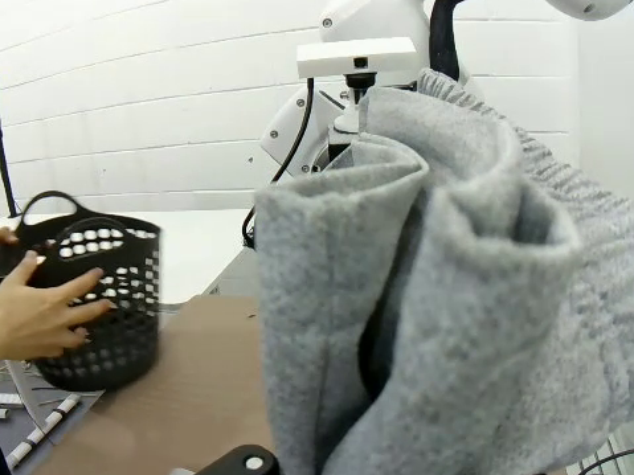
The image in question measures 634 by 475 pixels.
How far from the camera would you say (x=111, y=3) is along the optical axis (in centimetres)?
166.9

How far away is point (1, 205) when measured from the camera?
210.1 centimetres

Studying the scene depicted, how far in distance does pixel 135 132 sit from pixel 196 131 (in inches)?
10.98

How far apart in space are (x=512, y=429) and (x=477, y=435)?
0.034 feet

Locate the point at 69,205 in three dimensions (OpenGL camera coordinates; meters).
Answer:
(-1.135, 0.148, -1.995)

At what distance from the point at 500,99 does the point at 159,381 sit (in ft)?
4.761

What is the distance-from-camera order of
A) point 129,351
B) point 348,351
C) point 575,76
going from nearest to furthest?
point 348,351, point 129,351, point 575,76

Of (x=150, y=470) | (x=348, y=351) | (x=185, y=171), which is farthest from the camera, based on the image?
(x=185, y=171)

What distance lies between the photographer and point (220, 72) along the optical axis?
5.537 ft

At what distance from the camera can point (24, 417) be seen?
1.650 metres

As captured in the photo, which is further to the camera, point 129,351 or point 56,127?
point 56,127

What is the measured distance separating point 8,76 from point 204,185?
1171 mm

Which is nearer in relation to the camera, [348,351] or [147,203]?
[348,351]

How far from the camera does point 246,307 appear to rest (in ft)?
2.667

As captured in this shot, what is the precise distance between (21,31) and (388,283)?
2377 millimetres

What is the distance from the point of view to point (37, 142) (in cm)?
193.1

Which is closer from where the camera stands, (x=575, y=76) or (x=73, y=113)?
(x=575, y=76)

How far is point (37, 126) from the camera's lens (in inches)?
74.94

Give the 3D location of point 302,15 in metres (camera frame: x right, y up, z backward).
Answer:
(-0.043, 0.795, -1.587)

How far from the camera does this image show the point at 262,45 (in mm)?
1639

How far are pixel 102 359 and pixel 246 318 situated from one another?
27.0 cm

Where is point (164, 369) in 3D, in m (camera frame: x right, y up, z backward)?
(-0.216, -0.190, -0.643)

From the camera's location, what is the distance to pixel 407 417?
0.068 m
